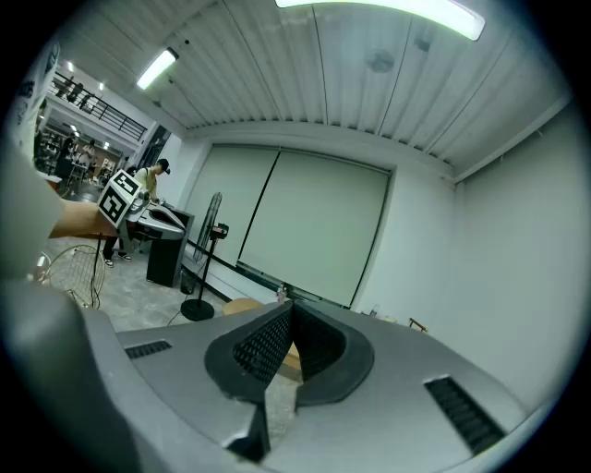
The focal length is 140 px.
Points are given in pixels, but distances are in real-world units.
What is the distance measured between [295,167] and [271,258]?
1.404 metres

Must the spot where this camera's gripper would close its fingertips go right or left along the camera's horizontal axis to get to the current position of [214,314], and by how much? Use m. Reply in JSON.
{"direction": "left", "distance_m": 1.019}

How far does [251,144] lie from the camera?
2.261 metres

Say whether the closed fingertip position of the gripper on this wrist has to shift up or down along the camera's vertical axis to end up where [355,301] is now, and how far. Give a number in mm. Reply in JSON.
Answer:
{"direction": "down", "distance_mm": 792}

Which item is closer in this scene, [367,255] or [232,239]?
[367,255]

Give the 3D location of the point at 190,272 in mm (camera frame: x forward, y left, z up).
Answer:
(2064, 1810, -672)

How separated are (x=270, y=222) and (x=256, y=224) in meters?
0.228

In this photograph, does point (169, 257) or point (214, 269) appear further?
point (214, 269)

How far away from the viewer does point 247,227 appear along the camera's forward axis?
2087 mm

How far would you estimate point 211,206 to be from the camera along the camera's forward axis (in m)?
1.110

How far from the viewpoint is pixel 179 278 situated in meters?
1.765

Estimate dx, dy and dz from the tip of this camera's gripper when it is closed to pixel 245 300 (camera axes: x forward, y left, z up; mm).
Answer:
(1255, 517, -654)

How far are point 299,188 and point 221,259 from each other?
1.693m

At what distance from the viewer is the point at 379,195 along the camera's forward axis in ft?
5.579

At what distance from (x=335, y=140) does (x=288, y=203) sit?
1087 millimetres

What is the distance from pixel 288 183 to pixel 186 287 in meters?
2.142

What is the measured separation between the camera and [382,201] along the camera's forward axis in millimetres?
1683

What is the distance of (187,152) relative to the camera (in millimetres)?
2450

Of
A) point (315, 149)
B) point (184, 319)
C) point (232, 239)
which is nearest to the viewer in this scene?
point (184, 319)

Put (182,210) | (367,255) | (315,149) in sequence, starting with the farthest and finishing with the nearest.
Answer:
(182,210) > (315,149) > (367,255)

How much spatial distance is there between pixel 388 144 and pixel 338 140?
0.669 metres

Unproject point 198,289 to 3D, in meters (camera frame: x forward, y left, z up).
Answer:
(1.851, 1.509, -0.864)

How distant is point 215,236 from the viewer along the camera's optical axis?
1367mm

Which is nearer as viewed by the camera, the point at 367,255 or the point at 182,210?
the point at 367,255

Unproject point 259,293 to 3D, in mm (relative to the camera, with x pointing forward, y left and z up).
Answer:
(1809, 474, -811)

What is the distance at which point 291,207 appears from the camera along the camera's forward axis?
195.9 cm

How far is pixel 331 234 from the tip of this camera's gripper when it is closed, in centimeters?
177.0
